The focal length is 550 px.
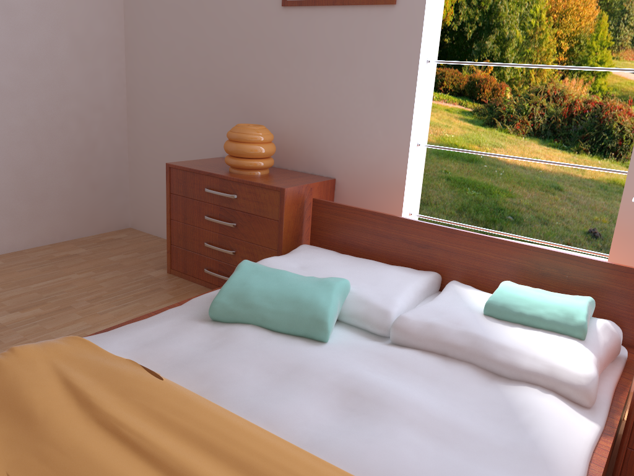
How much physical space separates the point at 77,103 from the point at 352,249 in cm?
205

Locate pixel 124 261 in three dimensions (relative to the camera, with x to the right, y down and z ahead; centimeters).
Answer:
(-113, 14, 321)

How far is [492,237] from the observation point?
213cm

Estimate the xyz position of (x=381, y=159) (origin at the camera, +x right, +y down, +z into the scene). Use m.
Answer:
(0.31, -0.37, 2.62)

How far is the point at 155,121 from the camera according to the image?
11.5 ft

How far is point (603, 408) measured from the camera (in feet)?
4.89

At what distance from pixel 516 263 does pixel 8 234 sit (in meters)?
2.79

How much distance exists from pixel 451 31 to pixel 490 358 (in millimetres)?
3296

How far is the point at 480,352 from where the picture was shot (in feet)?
5.34

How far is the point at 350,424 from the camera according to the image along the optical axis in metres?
1.34

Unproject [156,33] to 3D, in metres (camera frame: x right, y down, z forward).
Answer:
(-0.98, -1.25, 3.35)

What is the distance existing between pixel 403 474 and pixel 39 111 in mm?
2982

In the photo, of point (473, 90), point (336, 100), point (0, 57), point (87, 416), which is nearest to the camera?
point (87, 416)

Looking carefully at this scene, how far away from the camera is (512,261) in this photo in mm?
2092

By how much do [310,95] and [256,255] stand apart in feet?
2.81

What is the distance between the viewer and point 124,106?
3641 millimetres

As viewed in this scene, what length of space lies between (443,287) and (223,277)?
3.68ft

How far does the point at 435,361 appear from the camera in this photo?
5.42 feet

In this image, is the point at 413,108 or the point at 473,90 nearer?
the point at 413,108

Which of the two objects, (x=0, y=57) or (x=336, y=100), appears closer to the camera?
(x=336, y=100)

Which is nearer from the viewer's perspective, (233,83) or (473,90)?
(233,83)

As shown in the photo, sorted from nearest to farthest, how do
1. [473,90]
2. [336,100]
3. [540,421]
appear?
[540,421]
[336,100]
[473,90]

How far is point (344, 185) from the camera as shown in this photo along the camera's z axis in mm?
2771
